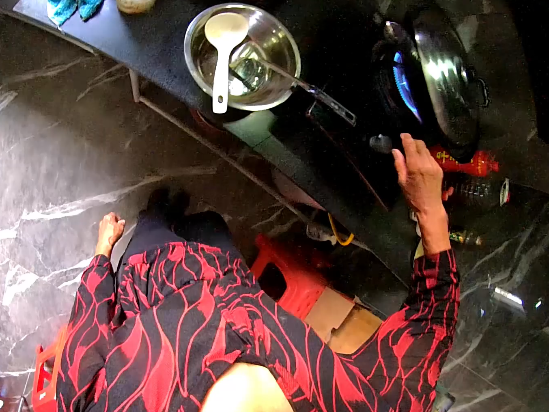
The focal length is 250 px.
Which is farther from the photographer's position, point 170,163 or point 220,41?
point 170,163

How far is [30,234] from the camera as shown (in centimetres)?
78.9

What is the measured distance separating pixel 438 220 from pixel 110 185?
1.247 metres

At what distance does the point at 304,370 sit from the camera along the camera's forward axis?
0.707 feet

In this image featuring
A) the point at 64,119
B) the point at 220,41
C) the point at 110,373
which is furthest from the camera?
the point at 64,119

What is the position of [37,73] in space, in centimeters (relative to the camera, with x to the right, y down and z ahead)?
(-112.7, -70.5, 68.0)

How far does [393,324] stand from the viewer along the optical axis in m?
0.343

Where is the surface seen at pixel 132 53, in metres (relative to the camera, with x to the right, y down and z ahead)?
(-0.241, -0.284, 0.336)

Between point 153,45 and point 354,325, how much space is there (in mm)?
1244

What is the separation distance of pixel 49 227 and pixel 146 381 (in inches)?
47.60

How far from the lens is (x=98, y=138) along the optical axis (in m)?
0.935

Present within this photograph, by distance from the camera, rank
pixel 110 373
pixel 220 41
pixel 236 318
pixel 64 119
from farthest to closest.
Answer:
pixel 64 119 → pixel 220 41 → pixel 236 318 → pixel 110 373

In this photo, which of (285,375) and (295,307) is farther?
(295,307)

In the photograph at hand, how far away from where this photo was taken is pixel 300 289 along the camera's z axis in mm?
1082

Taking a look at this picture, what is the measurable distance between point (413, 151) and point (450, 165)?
25.07 inches

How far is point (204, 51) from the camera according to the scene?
38.8 centimetres

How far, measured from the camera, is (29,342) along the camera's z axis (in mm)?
860

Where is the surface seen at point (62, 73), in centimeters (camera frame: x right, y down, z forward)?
(-98.1, -68.0, 75.4)

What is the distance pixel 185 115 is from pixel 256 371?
1.055 metres

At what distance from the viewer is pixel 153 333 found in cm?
20.9

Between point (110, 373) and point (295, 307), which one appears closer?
point (110, 373)

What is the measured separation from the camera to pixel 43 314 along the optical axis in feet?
2.890

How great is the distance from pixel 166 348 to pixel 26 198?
126.3 centimetres
